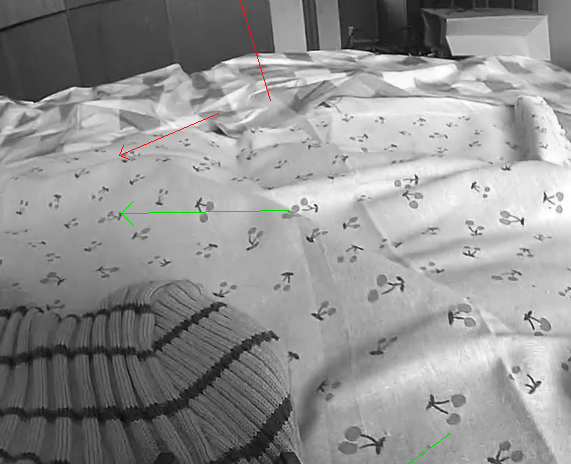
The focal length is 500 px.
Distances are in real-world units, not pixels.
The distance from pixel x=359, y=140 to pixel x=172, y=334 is 37cm.
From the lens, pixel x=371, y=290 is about 23cm away.
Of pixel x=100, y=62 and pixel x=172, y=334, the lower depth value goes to pixel x=172, y=334.
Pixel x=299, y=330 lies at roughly 24cm from the camera.
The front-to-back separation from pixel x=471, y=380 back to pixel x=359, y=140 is 32cm.
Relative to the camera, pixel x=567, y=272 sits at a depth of 25cm.
